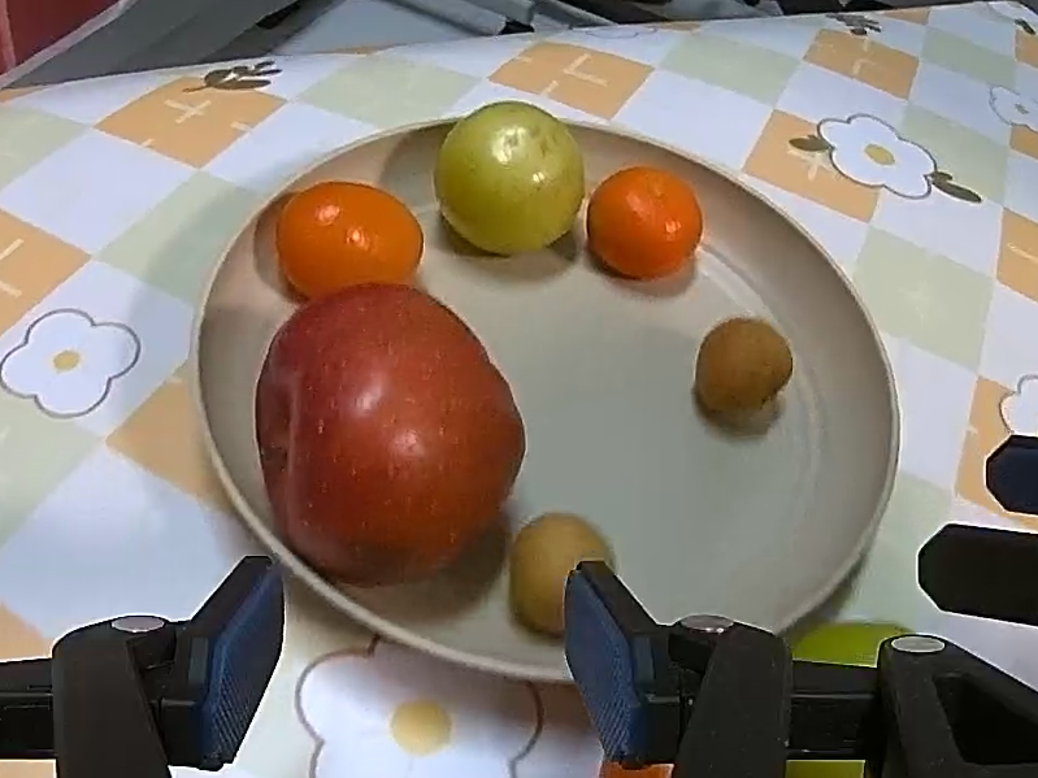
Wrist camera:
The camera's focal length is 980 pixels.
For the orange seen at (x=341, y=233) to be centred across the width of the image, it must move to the right.
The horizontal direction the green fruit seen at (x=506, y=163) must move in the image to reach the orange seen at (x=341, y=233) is left.
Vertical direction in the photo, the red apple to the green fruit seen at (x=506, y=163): up.
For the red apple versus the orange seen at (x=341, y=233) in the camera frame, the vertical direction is down.
